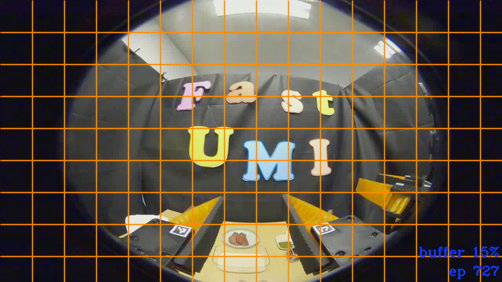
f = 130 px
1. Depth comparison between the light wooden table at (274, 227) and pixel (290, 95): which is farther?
pixel (290, 95)
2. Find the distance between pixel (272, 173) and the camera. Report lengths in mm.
870 millimetres
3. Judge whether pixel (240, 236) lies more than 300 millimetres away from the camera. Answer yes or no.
yes
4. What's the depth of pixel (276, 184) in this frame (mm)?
853 millimetres
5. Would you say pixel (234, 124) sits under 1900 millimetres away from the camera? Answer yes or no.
yes
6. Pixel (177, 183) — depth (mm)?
834 millimetres
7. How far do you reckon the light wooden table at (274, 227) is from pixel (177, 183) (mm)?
828 millimetres
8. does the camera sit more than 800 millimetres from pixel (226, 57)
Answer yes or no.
yes
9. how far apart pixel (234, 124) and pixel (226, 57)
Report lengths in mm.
2232 millimetres
